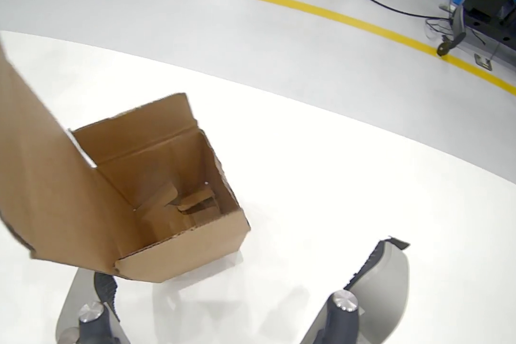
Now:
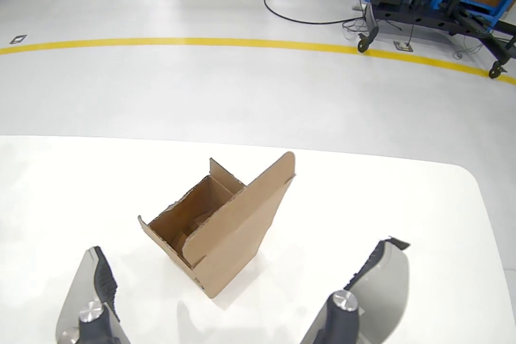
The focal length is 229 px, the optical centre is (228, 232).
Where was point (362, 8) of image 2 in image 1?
[450, 9]
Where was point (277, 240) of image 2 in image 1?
[366, 241]
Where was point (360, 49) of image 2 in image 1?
[439, 51]
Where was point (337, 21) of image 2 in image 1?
[421, 16]
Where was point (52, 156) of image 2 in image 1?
[108, 74]
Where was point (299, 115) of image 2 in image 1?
[359, 105]
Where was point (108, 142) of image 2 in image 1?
[179, 73]
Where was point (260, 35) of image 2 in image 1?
[336, 7]
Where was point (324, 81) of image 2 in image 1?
[394, 75]
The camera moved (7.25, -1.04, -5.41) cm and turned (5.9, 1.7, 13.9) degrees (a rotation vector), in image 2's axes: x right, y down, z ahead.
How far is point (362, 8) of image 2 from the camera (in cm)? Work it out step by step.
Match in image 1: (450, 9)
Lens distortion: too large to triangulate
Estimated depth ≈ 165.9 cm
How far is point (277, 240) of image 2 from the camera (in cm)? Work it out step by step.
Match in image 1: (366, 241)
Lens distortion: small
Without the rotation = (366, 241) rotated by (-5.9, -1.7, -13.9) degrees = (358, 232)
Disparity in x = 358 - 277 = 81 px
Pixels from centre = 358 - 228 = 130 px
Depth = (focal length * move right - pixels from centre * move ahead) / disparity = (229 * 7.25 - 130 * (-5.41)) / 81 = (1660.25 - (-703.3)) / 81 = 2363.55 / 81 = 29.2 cm
